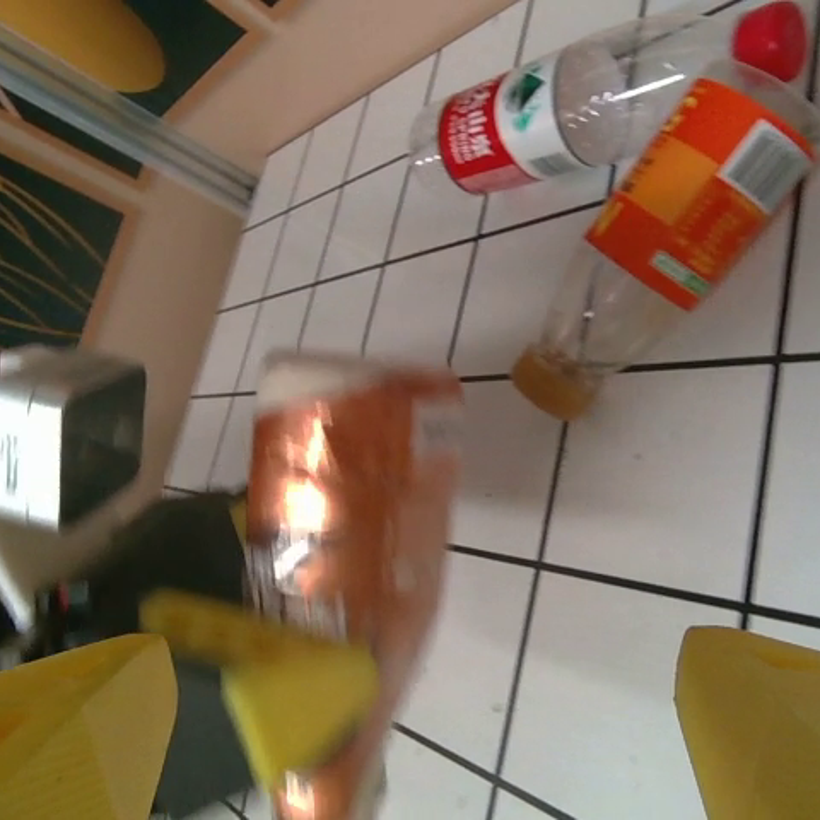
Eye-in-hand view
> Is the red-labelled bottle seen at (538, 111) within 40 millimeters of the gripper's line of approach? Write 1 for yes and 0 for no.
0
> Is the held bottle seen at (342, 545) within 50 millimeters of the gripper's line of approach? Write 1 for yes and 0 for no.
1
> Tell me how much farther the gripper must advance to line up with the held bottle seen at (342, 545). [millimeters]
70 millimeters.
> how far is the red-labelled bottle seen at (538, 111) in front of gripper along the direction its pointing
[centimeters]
31.4 centimeters.
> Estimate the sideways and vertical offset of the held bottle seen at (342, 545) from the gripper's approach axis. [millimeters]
Left: 19 millimeters, down: 33 millimeters.
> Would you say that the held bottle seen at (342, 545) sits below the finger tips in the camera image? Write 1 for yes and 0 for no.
0.
